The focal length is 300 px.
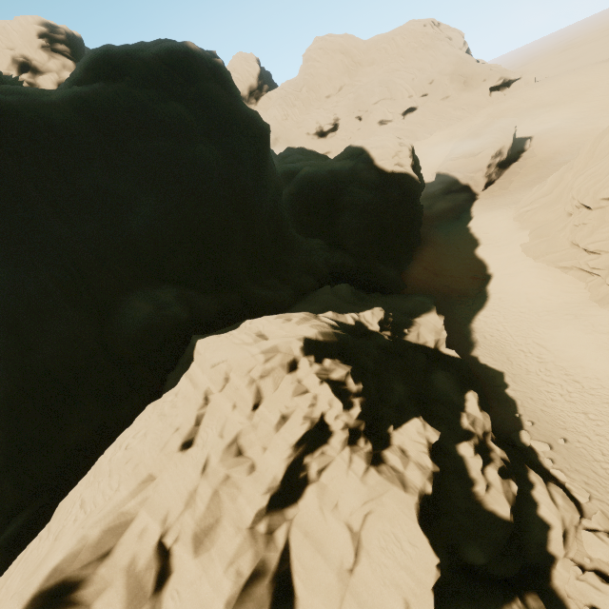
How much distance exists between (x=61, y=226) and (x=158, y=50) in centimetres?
1469

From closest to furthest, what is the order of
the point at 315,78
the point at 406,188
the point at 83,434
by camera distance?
the point at 83,434 < the point at 406,188 < the point at 315,78

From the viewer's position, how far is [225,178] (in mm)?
20594

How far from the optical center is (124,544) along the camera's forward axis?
7617mm

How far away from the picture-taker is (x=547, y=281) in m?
22.3

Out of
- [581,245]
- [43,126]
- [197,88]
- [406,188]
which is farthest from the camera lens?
[406,188]

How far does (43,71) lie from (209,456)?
10162cm

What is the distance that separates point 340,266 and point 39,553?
25376mm

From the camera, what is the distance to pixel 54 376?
14.1 meters

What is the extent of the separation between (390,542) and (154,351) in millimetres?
14574

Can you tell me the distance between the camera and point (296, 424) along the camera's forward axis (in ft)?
32.7

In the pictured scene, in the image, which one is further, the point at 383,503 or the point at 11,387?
the point at 11,387

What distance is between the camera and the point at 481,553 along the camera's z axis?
9609 millimetres

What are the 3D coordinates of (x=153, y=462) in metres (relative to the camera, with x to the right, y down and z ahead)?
(-4.55, 4.78, 9.20)

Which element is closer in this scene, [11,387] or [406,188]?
[11,387]

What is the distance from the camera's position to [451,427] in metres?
13.3

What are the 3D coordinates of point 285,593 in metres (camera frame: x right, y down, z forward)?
(-0.49, 7.56, 7.97)

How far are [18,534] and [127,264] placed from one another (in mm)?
13729

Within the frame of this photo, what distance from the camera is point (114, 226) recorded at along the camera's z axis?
20047mm

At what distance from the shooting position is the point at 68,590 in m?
6.89

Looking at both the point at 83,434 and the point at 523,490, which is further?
the point at 83,434

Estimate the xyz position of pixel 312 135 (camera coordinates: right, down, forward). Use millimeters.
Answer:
(1780, -37164, 67000)

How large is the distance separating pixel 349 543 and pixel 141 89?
90.6 ft
